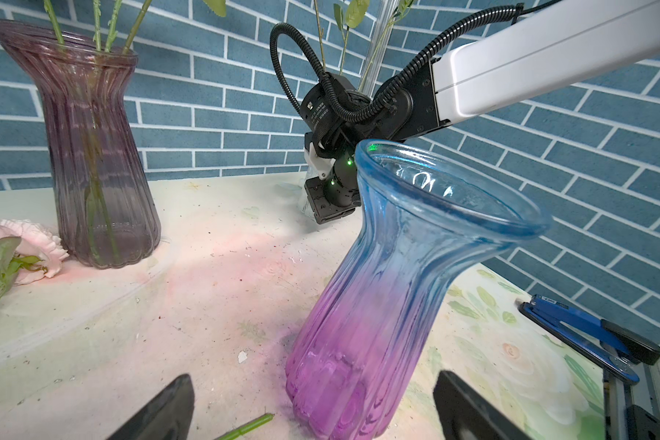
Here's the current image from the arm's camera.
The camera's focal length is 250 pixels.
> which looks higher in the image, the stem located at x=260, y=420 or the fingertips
The fingertips are higher in the image.
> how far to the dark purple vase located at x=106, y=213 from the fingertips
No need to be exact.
It's 12 in.
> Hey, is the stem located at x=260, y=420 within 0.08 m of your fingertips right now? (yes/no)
no
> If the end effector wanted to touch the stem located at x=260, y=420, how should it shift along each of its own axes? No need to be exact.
Move the gripper 2 in left, 6 in down and 3 in forward.
